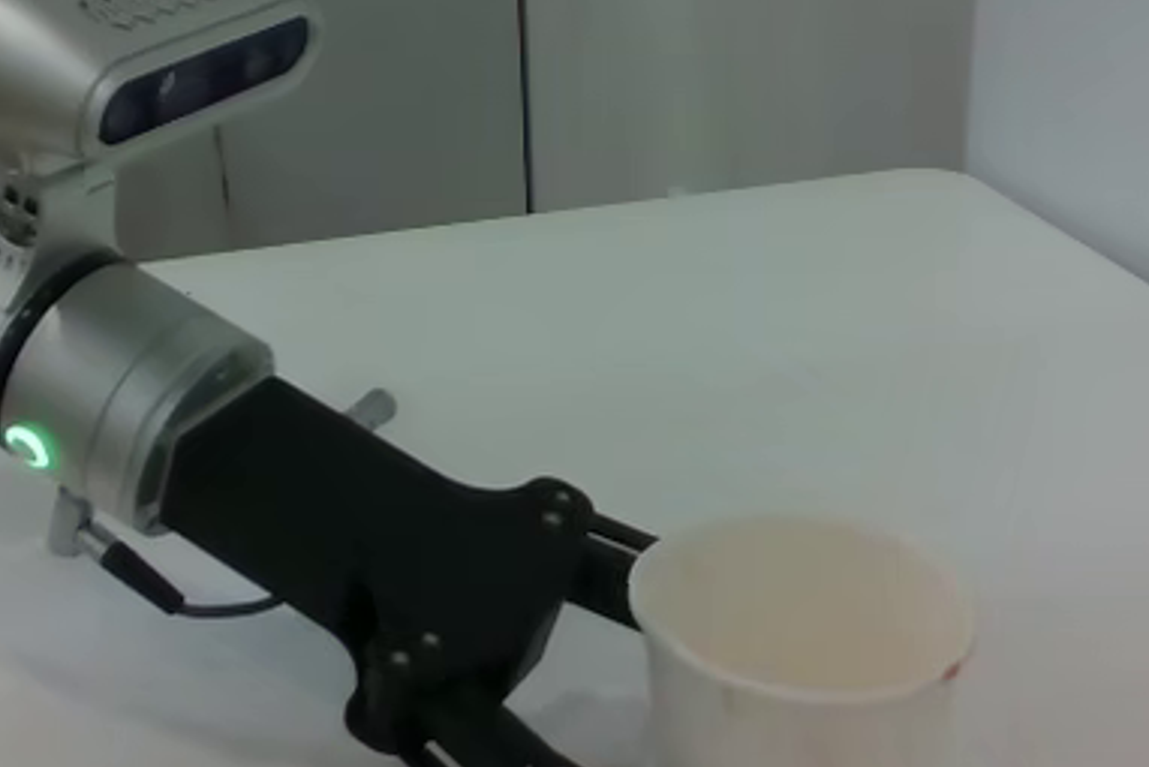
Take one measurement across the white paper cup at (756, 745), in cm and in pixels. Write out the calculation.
Actual size: about 6.7 cm
Edge pixels: (657, 745), (939, 745)
Apparent size = 939 - 657 = 282 px
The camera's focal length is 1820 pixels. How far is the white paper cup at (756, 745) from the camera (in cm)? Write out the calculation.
Depth = focal length * actual size / apparent size = 1820 * 6.7 / 282 = 43.2 cm
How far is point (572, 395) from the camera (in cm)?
75.3
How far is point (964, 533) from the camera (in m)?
0.64
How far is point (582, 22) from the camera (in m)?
1.72
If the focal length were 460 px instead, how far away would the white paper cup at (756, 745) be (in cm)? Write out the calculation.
Depth = focal length * actual size / apparent size = 460 * 6.7 / 282 = 10.9 cm
